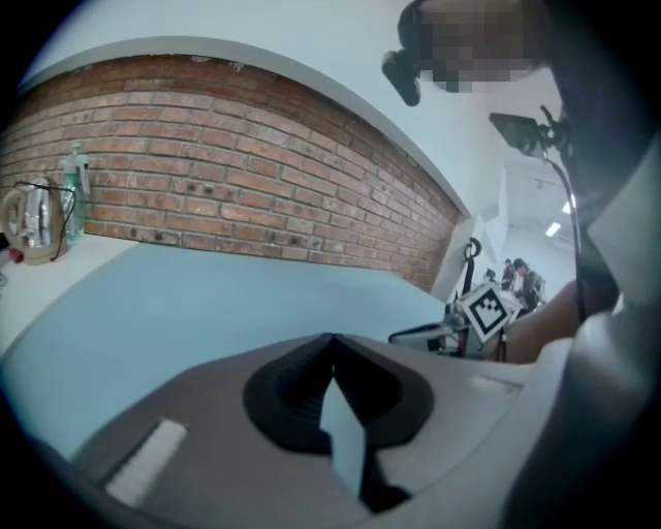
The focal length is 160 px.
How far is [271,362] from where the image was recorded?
2.38 inches

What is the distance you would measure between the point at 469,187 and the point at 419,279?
867mm

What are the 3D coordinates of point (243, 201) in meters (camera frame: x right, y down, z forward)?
(-0.293, -0.194, 0.468)

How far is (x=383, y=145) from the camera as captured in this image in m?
0.631

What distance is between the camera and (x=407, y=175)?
76.6 cm

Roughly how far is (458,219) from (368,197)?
120.3 centimetres

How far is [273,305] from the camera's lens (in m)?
0.336

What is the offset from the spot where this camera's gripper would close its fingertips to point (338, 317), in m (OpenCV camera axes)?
(0.010, 0.087, 0.258)

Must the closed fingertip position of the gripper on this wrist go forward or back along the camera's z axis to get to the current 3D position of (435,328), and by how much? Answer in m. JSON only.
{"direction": "forward", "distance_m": 0.123}

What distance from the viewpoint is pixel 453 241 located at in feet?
4.230

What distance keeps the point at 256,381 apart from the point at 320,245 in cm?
63.1

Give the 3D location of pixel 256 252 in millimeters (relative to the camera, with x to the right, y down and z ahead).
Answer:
(-275, -27, 549)

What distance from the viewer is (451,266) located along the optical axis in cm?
129.5

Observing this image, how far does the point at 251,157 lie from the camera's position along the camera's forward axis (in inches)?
16.87

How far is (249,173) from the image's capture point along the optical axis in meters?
0.444

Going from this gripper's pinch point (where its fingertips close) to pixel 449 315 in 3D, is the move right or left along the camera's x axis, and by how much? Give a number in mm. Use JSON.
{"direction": "right", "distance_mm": 201}

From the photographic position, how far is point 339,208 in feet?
2.124

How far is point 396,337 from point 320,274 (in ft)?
1.277

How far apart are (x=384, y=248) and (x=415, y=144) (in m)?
0.553

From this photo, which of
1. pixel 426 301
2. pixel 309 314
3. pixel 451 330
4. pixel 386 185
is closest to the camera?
pixel 451 330

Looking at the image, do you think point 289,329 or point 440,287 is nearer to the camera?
point 289,329

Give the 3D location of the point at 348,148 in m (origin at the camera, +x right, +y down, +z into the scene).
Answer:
(0.072, -0.460, 0.566)

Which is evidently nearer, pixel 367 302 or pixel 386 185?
pixel 367 302

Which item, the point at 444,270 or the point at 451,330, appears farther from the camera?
the point at 444,270

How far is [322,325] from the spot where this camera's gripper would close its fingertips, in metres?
0.233

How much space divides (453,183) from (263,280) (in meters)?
1.181

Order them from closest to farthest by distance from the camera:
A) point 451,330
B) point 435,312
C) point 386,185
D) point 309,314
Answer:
point 451,330 → point 309,314 → point 435,312 → point 386,185
